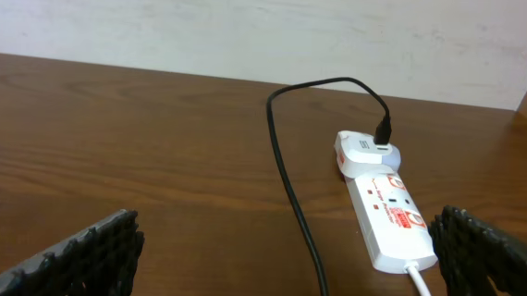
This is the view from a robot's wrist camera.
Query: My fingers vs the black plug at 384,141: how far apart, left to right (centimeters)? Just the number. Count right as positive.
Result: +12.8
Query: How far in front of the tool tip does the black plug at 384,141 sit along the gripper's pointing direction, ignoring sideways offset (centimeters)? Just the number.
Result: 25.9
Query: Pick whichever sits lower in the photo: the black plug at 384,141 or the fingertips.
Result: the fingertips
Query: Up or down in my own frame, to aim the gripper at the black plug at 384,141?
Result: down
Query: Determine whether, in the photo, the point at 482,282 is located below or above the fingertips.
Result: below
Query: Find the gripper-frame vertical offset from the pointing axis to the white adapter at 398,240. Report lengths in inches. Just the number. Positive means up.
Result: -5.7
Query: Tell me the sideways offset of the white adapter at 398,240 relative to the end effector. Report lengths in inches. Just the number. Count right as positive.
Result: +4.4
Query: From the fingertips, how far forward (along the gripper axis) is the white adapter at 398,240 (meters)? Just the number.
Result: 0.143
